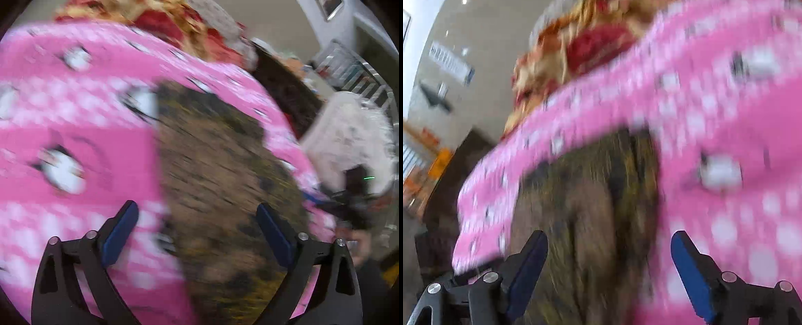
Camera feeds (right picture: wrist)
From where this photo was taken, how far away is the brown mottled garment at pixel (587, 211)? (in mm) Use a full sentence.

The z-distance from the camera to the brown mottled garment at pixel (587, 211) is 185 millimeters.

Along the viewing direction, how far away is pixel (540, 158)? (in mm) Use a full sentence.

The camera sees pixel (540, 158) at a depth of 335 millimeters.

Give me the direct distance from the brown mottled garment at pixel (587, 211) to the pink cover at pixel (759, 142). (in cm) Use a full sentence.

The vector from the brown mottled garment at pixel (587, 211) to the pink cover at pixel (759, 142) has a length of 14.9 centimeters.

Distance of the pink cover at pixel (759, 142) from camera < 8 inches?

Yep

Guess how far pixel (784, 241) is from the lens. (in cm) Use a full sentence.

Pixel (784, 241) is at a depth of 7.8 centimeters.

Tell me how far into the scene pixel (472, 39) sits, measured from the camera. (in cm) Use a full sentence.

Pixel (472, 39) has a depth from the camera of 107.5 centimeters.

